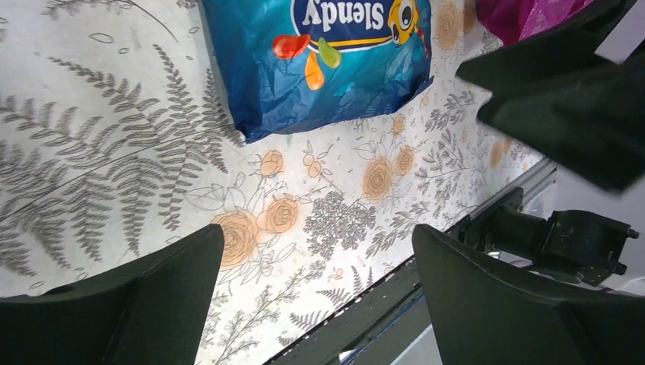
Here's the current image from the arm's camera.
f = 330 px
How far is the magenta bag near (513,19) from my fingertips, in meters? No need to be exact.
0.30 meters, roughly.

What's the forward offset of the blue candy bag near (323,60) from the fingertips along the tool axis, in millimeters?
Approximately 92 millimeters.

